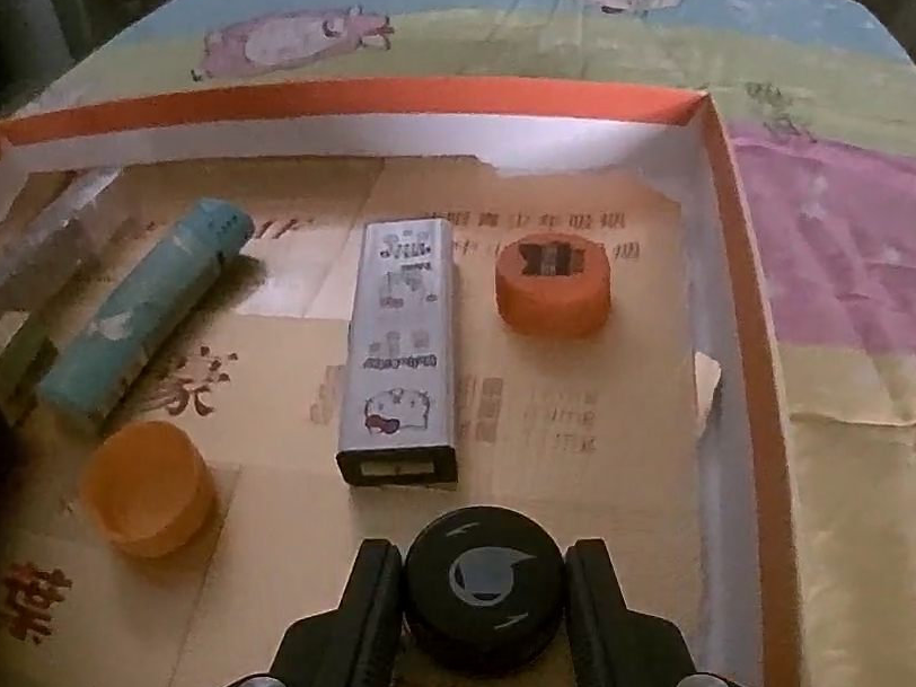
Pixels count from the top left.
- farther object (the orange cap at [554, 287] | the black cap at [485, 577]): the orange cap
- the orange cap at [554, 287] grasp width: 2.8 cm
